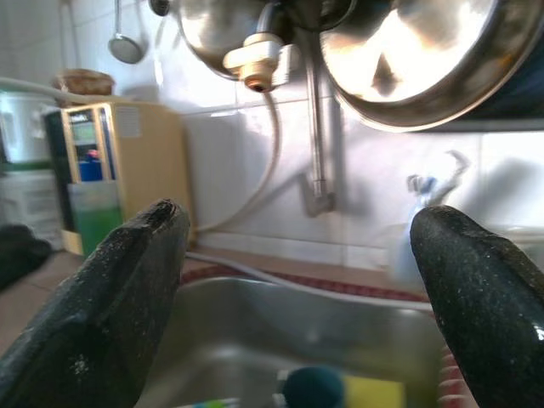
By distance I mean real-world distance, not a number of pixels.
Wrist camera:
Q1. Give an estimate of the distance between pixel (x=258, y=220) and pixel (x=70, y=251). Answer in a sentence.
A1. It's about 381 mm.

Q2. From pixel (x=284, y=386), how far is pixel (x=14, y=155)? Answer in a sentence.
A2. They're about 709 mm apart.

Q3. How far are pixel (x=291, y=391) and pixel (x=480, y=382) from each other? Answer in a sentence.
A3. I'd say 390 mm.

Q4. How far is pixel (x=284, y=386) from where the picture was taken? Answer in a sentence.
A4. I'd say 402 mm.

